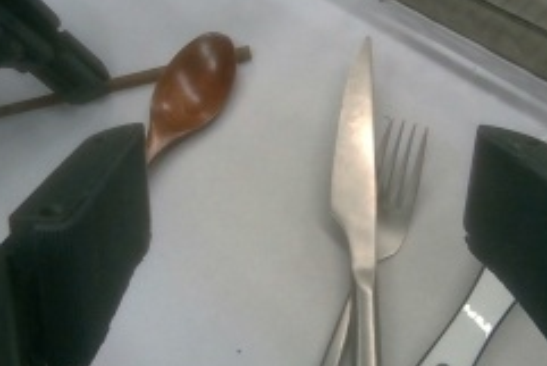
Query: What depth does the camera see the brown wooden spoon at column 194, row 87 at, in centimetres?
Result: 27.1 cm.
